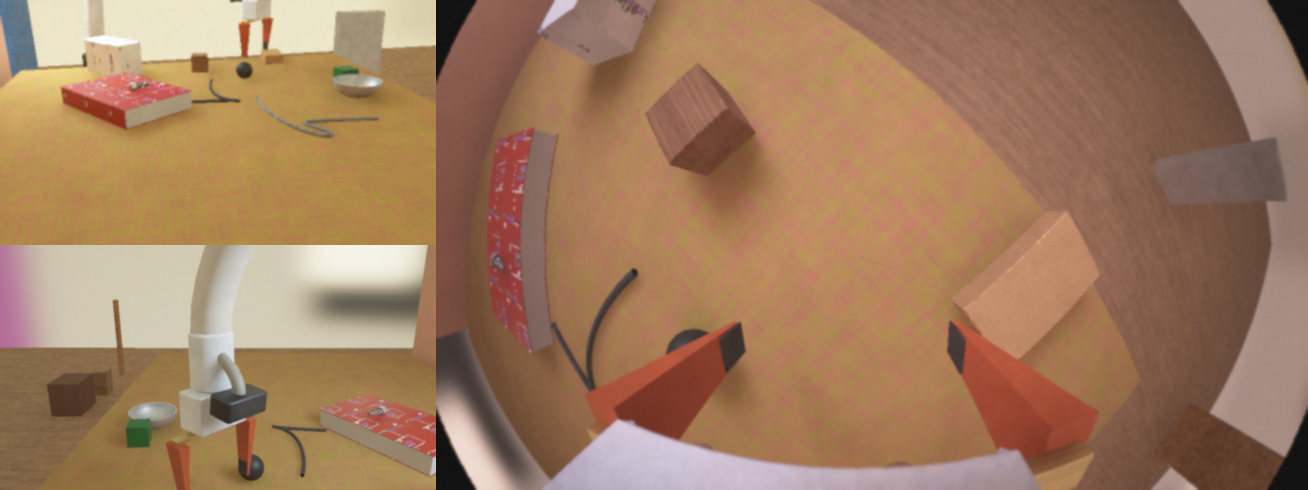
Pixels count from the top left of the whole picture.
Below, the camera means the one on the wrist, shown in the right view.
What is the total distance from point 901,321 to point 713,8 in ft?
0.891

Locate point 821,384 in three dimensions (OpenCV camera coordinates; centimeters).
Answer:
(-3.2, 8.9, 16.8)

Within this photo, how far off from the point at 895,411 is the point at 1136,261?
165.3cm

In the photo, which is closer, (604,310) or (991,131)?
(604,310)

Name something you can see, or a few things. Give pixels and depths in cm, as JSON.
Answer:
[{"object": "box", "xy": [1030, 285], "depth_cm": 14.2}, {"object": "cube", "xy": [698, 123], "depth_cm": 11.6}]

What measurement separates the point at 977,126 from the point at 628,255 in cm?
114.3

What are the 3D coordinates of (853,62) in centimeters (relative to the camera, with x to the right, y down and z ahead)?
(-1.2, -11.5, 15.6)

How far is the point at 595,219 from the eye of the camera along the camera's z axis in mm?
157

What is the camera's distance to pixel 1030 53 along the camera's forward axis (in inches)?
39.30

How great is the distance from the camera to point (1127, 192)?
1048mm

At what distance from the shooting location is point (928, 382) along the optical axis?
0.555 feet

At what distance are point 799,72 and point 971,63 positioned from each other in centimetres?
116.7

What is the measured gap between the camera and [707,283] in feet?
0.532

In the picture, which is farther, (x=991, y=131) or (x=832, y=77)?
(x=991, y=131)

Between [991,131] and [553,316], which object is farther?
[991,131]

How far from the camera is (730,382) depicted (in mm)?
167

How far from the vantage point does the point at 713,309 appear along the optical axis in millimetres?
163

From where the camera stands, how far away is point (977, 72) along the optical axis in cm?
100.2
